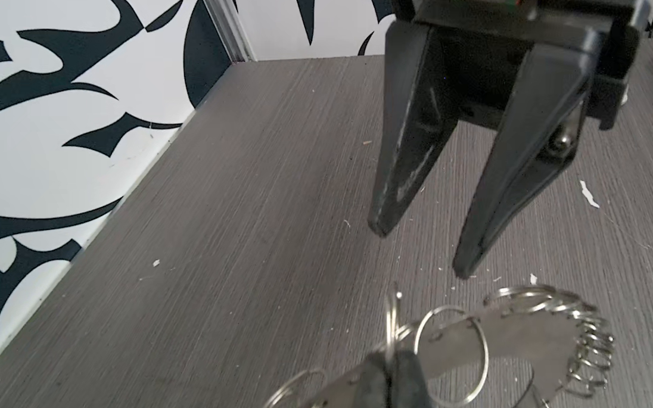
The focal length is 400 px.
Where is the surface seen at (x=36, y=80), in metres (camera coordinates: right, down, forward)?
(-0.325, -0.135, 0.497)

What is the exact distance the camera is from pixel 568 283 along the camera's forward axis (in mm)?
323

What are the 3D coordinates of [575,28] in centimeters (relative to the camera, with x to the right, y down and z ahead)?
(8.6, -5.6, 12.1)

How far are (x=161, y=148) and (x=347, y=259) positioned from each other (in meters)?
0.395

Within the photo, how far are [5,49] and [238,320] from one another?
0.373 m

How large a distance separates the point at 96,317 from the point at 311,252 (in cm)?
22.1

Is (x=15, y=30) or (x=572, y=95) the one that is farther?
(x=15, y=30)

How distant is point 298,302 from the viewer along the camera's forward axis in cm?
39.1

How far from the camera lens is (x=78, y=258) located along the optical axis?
51.8 cm

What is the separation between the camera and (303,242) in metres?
0.434

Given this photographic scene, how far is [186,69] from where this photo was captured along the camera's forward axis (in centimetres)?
69.5

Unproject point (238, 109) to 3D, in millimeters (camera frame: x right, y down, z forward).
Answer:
(-132, -142, 643)

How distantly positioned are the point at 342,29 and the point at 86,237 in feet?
1.592

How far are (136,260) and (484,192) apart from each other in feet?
1.450

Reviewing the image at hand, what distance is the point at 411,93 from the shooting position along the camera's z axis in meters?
0.145

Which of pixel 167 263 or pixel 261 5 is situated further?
pixel 261 5

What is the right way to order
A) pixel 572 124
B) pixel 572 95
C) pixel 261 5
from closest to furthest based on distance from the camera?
pixel 572 95, pixel 572 124, pixel 261 5

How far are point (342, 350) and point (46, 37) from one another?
47.5 cm

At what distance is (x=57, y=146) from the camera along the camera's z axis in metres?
0.525

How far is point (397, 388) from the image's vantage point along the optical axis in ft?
0.269

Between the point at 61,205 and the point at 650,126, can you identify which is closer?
the point at 650,126

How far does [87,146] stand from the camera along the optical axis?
21.95 inches

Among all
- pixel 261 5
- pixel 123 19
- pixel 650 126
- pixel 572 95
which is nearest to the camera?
pixel 572 95
